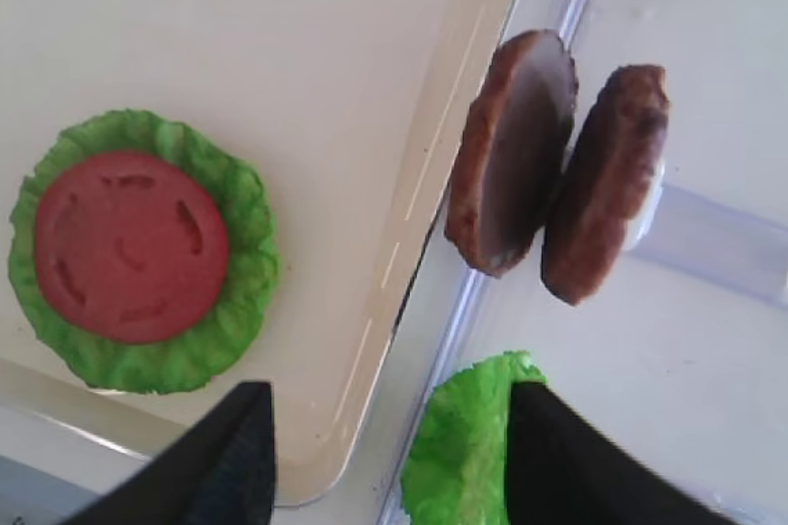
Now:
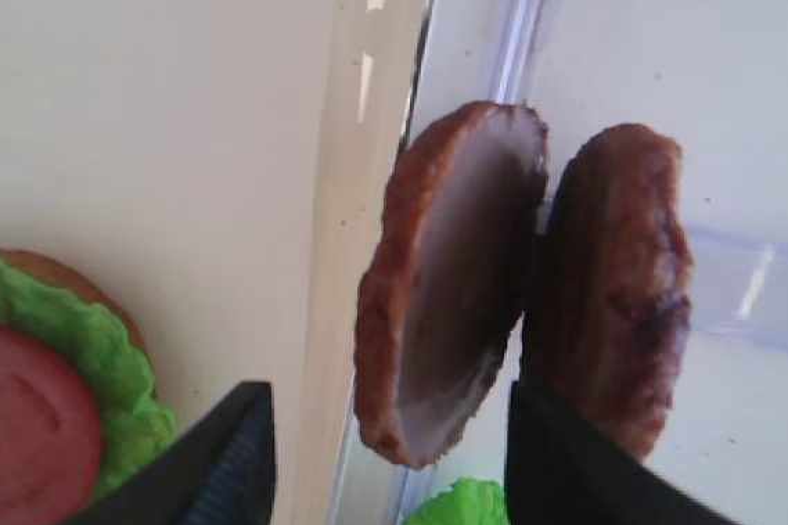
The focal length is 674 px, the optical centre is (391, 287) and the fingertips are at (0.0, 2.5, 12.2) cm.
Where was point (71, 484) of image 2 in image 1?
[196, 300]
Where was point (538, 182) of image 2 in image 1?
[567, 122]
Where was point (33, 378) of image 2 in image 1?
[193, 209]
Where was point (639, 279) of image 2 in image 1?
[640, 99]
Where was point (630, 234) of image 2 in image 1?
[635, 87]
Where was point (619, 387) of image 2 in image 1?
[624, 161]
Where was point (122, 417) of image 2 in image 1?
[243, 260]
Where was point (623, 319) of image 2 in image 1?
[630, 120]
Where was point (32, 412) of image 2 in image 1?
[184, 236]
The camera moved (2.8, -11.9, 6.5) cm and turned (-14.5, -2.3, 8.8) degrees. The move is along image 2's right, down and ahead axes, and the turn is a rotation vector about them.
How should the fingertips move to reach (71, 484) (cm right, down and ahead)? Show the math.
Match in image 1: (196, 300)
Lens distortion: small
Without the rotation = (196, 300) rotated by (14.5, 2.3, -8.8) degrees = (212, 156)
Parallax in y = 156 − 484 = -328 px
Pixels from centre = 156 − 287 = -131 px
Depth = (focal length × move down − pixels from centre × move ahead) / parallax = (674 × (-11.9) − (-131) × 6.5) / (-328) = (-8020.6 − (-851.5)) / (-328) = -7169.1 / (-328) = 21.9 cm
Right of the camera = (x − centre x) × depth / focal length = (71 − 391) × 21.9 / 674 = -10.4 cm
Down from the camera = (y − centre y) × depth / focal length = (484 − 287) × 21.9 / 674 = 6.4 cm
Offset = (right, down, depth) − fingertips = (-10.4, 6.4, 21.9) − (0.0, 2.5, 12.2) = (-10.4, 3.9, 9.7) cm
Would the fingertips close on that exact spot? no
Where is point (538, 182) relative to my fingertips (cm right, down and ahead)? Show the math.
Match in image 1: (567, 122)
Lens distortion: small
Without the rotation = (567, 122) rotated by (14.5, 2.3, -8.8) degrees = (572, -110)
Parallax in y = -110 − 182 = -292 px
Pixels from centre = -110 − 287 = -397 px
Depth = (focal length × move down − pixels from centre × move ahead) / parallax = (674 × (-11.9) − (-397) × 6.5) / (-292) = (-8020.6 − (-2580.5)) / (-292) = -5440.1 / (-292) = 18.6 cm
Right of the camera = (x − centre x) × depth / focal length = (538 − 391) × 18.6 / 674 = 4.1 cm
Down from the camera = (y − centre y) × depth / focal length = (182 − 287) × 18.6 / 674 = -2.9 cm
Offset = (right, down, depth) − fingertips = (4.1, -2.9, 18.6) − (0.0, 2.5, 12.2) = (4.1, -5.4, 6.4) cm
Would the fingertips close on that exact spot? no
